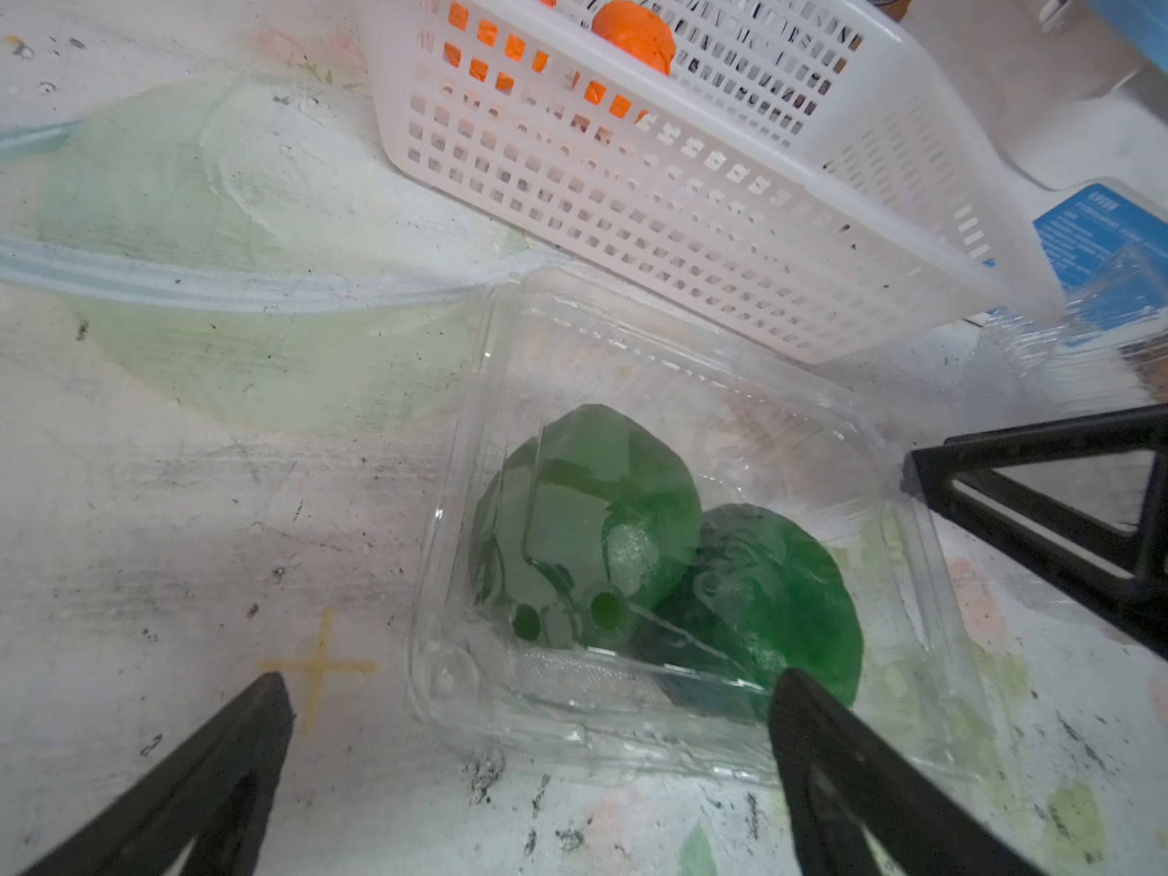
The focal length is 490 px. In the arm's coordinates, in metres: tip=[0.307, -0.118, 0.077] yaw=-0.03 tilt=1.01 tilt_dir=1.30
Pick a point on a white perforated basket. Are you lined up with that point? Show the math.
White perforated basket: pixel (686, 190)
Spot straight below the gripper: (457, 704)
Offset right in the picture ≈ 0.070 m
Offset up in the picture ≈ 0.178 m
Picture right, in the arm's axes = (cos(yaw), sin(yaw)) = (cos(-0.03), sin(-0.03)) = (1.000, -0.030)
Picture up, in the arm's axes = (-sin(yaw), cos(yaw)) = (0.030, 1.000)
Move = offset right · picture right + offset up · picture up = 0.070 · (1.000, -0.030) + 0.178 · (0.030, 1.000) = (0.075, 0.176) m
Goal = tip + move = (0.307, -0.118) + (0.075, 0.176) = (0.382, 0.058) m
Distance to move = √(0.075² + 0.176²) = 0.191 m
Lined up (within 0.02 m)? 0.191 ≥ 0.02, so no
